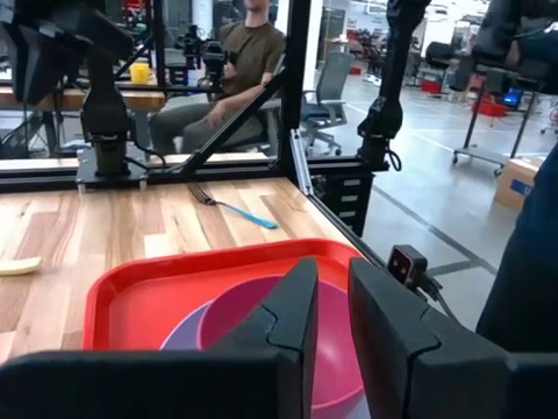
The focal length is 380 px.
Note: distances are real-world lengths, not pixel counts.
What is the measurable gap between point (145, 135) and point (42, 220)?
118.4 cm

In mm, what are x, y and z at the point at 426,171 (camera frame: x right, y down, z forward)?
(1423, -365, 3557)

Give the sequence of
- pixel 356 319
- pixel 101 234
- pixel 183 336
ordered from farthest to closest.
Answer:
pixel 101 234 > pixel 183 336 > pixel 356 319

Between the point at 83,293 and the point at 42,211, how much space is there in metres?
0.261

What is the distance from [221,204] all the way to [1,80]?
1.379 metres

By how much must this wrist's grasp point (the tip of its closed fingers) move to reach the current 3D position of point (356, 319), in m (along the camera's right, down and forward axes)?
(0.003, 0.008, -0.015)

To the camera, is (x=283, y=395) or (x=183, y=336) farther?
(x=183, y=336)

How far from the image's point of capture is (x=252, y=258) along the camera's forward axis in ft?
1.782

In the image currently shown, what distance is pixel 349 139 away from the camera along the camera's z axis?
3.553 m

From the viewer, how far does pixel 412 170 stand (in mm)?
3566

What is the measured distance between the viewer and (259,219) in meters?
0.667

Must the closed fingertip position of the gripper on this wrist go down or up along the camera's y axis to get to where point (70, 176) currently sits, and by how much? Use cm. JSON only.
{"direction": "up", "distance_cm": 8.4}

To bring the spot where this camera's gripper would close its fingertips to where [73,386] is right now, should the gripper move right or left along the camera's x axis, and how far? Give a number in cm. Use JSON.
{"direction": "left", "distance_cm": 3.6}

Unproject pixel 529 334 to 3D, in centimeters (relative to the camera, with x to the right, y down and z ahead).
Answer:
(42.4, 21.2, 60.4)

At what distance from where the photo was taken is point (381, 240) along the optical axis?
232.0 centimetres

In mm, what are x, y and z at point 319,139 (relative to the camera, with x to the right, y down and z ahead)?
(377, -654, 3495)

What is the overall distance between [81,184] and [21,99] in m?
0.340

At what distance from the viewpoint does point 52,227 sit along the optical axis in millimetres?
605

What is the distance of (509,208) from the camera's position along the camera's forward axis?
285.4 centimetres

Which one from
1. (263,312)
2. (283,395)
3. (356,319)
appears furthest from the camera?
(356,319)

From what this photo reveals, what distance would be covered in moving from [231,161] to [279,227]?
0.942ft

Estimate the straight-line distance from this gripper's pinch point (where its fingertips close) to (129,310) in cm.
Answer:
39.7

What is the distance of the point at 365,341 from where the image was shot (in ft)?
0.282

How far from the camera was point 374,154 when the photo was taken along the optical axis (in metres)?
0.938

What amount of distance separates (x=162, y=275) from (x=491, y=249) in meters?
2.330

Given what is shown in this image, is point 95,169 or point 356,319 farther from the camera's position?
point 95,169

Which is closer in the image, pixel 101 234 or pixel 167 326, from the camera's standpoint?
pixel 167 326
